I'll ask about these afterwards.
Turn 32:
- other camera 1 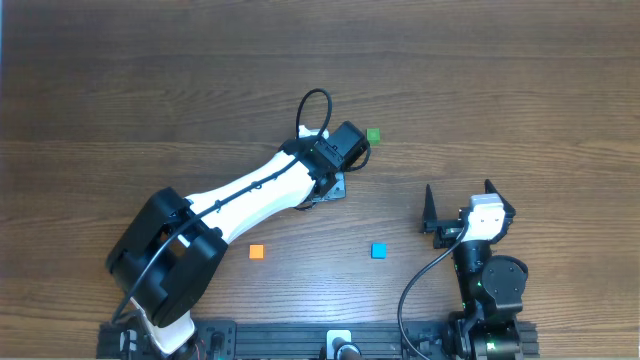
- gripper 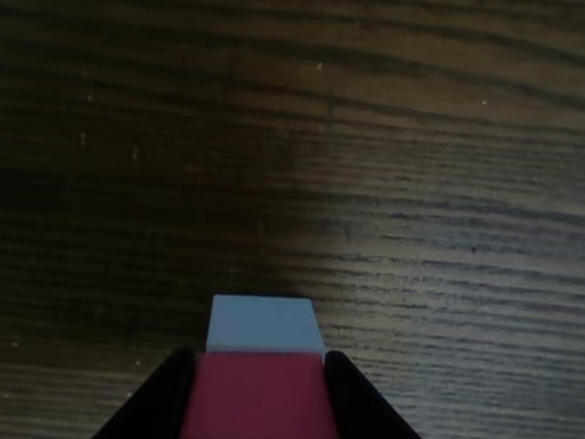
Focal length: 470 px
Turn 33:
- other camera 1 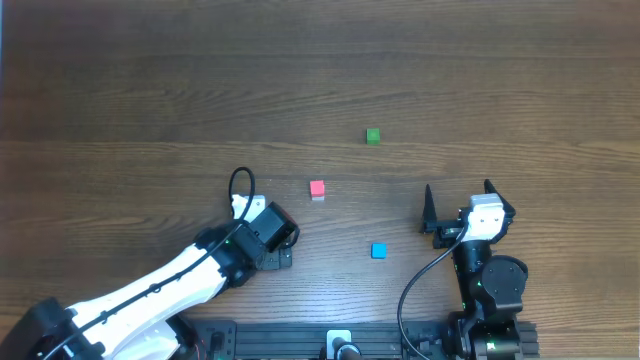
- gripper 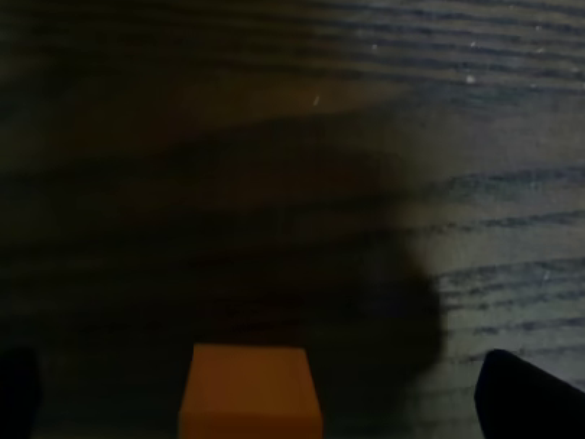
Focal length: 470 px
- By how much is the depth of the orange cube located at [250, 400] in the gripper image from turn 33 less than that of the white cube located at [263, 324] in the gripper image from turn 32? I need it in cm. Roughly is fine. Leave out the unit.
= 2
